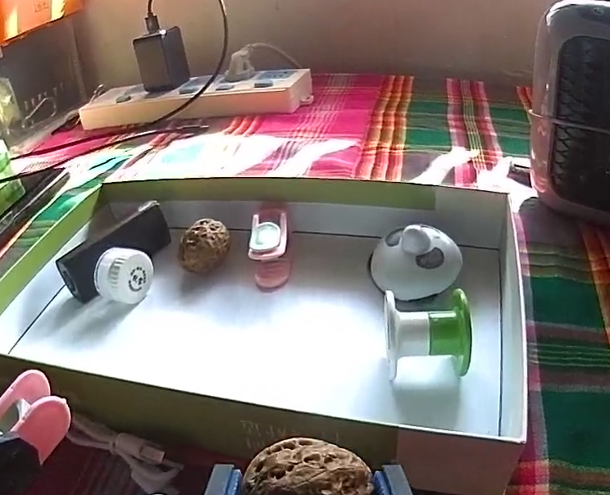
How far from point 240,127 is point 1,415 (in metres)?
0.35

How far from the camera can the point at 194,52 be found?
63.1cm

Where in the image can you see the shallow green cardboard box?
[323,431]

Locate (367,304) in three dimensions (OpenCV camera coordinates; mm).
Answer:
(29, 26, 228)

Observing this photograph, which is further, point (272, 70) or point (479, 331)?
point (272, 70)

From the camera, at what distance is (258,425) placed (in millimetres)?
149

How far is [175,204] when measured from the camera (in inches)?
11.58

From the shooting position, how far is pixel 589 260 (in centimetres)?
24.5

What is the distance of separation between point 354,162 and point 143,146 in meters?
0.21

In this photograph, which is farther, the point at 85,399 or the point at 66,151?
the point at 66,151

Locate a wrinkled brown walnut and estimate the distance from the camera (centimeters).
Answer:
(308, 494), 9.6 centimeters

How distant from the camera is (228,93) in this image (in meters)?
0.47

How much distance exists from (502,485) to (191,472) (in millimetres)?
108

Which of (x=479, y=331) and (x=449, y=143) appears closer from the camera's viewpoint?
(x=479, y=331)

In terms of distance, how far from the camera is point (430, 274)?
0.22m

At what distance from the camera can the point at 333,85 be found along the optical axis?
0.53 meters

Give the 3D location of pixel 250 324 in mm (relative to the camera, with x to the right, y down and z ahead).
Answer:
(-25, 35, 226)

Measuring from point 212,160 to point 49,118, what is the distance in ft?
1.21

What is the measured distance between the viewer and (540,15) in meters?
0.49
